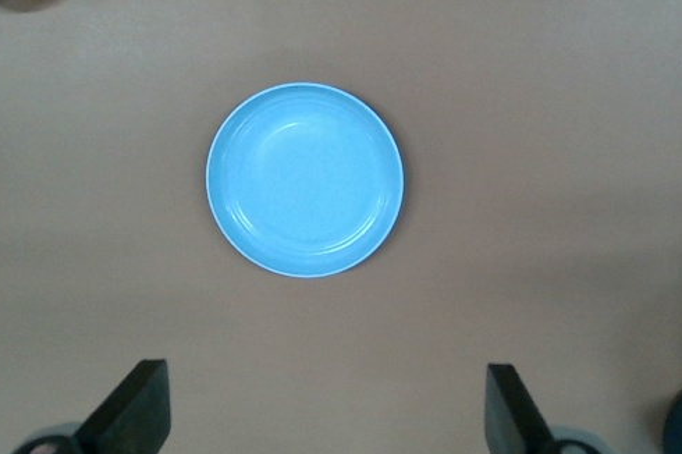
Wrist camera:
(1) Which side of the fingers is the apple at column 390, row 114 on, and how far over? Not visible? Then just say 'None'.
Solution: None
(2) Find the blue plate. Give the pixel, then the depth in inches. Not visible? Then just say 'None'.
Solution: column 305, row 180, 22.1 inches
